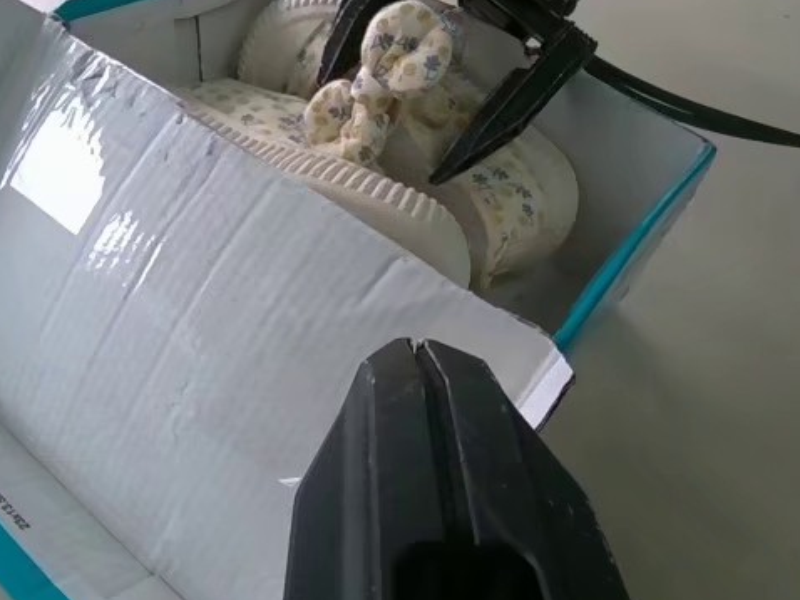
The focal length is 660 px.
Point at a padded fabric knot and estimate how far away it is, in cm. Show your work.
Position in the image: (407, 44)
Edge pixels: (329, 151), (435, 11)
Size in pixels = √((435 - 329)² + (151 - 11)²) = 176 px
True size ≈ 6.0 cm
Depth = focal length × true size / size in pixels = 660 × 6.0 / 176 = 22.5 cm
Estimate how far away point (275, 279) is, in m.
0.186
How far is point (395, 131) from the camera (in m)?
0.239
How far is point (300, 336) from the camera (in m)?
0.183
